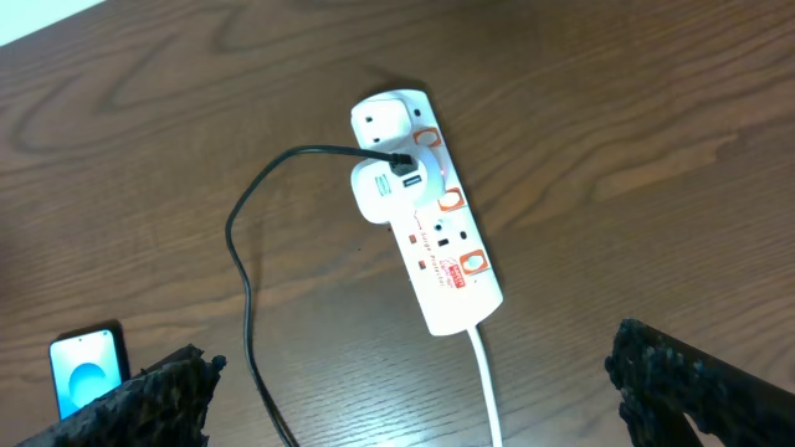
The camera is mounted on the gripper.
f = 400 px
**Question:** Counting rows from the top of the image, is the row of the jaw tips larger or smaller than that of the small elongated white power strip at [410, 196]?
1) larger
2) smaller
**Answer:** 1

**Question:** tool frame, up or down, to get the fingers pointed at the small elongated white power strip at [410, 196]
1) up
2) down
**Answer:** 2

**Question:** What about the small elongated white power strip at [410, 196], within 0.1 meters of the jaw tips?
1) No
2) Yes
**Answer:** 1

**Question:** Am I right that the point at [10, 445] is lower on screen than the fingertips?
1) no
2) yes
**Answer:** 2

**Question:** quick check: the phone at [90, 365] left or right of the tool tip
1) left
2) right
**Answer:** 1

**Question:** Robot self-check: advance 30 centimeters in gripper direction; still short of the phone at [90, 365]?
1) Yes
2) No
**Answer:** 2

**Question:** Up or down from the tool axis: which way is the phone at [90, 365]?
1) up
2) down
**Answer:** 2

